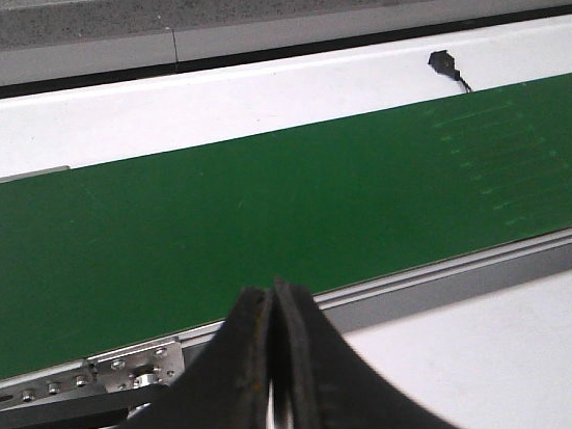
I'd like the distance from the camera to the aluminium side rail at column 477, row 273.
The aluminium side rail at column 477, row 273 sits about 36.4 cm away.
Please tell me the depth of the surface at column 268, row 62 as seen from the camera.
About 57.3 cm from the camera.
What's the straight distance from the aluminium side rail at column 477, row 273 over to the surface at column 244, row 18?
Roughly 34.0 cm.
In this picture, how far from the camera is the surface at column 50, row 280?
The camera is 31.7 cm from the surface at column 50, row 280.
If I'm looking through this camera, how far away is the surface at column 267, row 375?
Close to 9.2 cm.
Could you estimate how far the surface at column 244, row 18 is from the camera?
52.2 cm.
